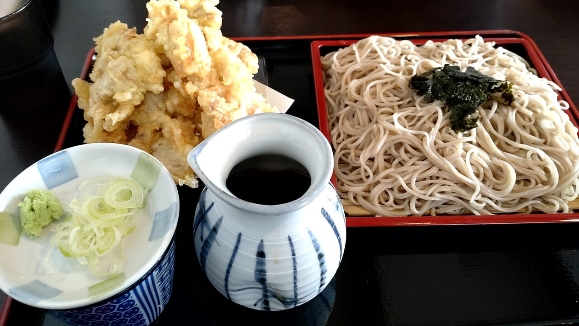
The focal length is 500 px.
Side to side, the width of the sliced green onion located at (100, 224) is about 0.03 m.
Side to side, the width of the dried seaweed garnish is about 0.04 m.
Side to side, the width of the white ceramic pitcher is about 0.07 m.
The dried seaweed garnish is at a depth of 0.34 m.
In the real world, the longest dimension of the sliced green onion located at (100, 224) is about 0.04 m.
